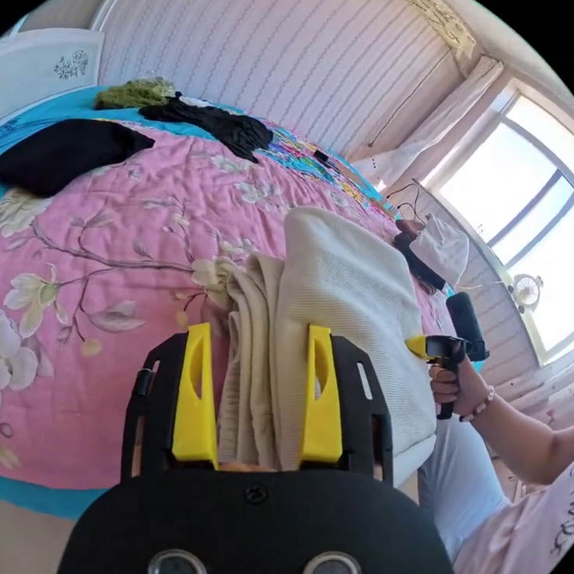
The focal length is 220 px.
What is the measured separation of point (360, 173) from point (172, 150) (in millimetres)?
2171

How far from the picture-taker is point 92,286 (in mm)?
196

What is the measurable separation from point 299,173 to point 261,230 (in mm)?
628

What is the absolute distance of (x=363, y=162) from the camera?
6.840 ft

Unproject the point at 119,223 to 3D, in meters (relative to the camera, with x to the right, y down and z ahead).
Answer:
(-0.257, -0.112, 0.273)

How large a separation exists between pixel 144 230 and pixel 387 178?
2649mm

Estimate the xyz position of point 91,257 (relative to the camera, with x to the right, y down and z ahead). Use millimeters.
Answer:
(-253, -51, 213)

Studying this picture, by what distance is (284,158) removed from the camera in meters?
1.022

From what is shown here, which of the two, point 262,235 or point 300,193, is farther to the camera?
point 300,193

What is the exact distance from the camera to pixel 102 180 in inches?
12.55

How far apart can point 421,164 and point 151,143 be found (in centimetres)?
259.7

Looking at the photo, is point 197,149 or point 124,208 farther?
point 197,149

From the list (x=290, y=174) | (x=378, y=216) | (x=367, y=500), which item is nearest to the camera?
(x=367, y=500)

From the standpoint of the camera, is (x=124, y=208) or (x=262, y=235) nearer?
(x=124, y=208)

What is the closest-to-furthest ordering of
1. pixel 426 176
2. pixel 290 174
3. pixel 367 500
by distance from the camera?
pixel 367 500, pixel 290 174, pixel 426 176

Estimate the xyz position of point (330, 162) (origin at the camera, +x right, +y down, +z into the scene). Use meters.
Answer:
(0.332, -0.930, 1.498)

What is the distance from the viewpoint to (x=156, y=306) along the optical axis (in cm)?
23.6

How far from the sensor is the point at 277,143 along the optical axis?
45.49 inches

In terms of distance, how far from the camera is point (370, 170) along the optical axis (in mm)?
2167

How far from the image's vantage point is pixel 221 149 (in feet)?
2.243

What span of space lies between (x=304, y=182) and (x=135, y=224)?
0.693 m

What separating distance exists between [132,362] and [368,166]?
262.0 centimetres

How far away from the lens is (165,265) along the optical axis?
0.272 meters
